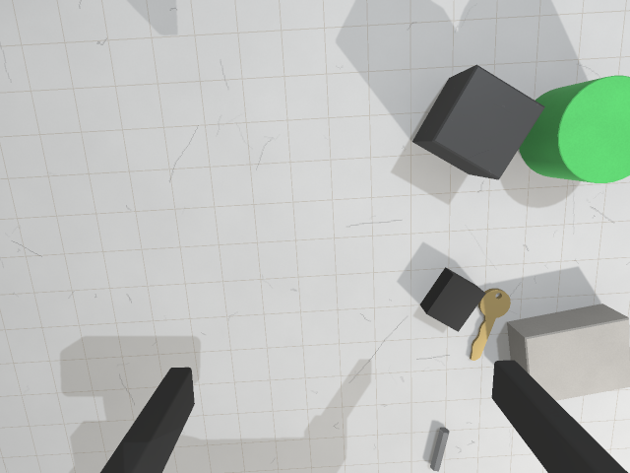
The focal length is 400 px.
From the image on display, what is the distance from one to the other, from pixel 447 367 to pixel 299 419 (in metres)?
0.106

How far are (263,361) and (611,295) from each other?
0.750 ft

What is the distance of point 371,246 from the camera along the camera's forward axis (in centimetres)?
24.4

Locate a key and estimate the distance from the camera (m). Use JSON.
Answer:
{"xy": [490, 313], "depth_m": 0.252}

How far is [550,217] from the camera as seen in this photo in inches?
9.51

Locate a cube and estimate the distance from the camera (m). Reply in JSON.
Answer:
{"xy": [478, 123], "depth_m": 0.190}

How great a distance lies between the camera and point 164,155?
0.229 m

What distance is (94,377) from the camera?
0.261 m

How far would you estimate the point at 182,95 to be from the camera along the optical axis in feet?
0.729

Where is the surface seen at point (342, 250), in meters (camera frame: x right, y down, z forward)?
(0.017, 0.009, 0.244)

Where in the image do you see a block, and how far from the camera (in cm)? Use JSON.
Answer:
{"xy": [452, 300], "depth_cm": 23.7}

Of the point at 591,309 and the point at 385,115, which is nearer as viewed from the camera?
the point at 385,115

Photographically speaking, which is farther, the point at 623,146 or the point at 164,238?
the point at 164,238

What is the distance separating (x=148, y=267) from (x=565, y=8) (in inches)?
11.04

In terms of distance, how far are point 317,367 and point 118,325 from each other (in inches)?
5.14

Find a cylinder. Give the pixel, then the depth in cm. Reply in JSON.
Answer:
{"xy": [582, 132], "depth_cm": 19.3}

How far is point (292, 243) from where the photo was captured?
9.55 inches

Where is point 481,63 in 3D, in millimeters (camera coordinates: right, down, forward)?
(93, -97, 221)

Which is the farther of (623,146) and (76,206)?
(76,206)

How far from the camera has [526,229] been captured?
0.243 m

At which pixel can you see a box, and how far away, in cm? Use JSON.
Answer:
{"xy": [574, 350], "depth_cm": 23.6}

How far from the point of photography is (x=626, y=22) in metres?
0.218
